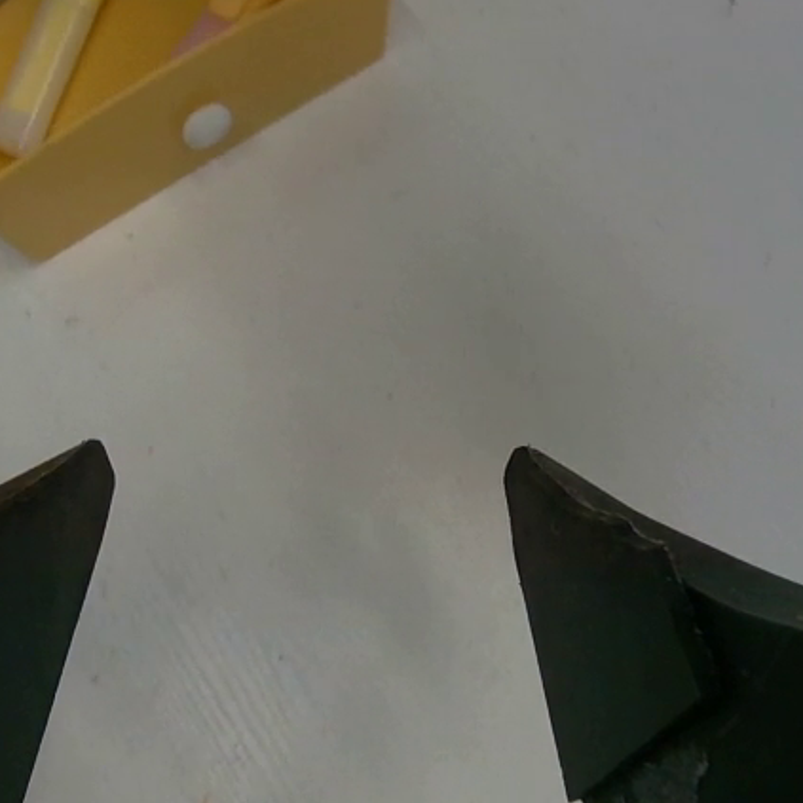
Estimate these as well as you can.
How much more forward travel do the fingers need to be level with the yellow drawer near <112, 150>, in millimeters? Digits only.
164
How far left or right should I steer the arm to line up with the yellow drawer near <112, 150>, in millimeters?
left 81
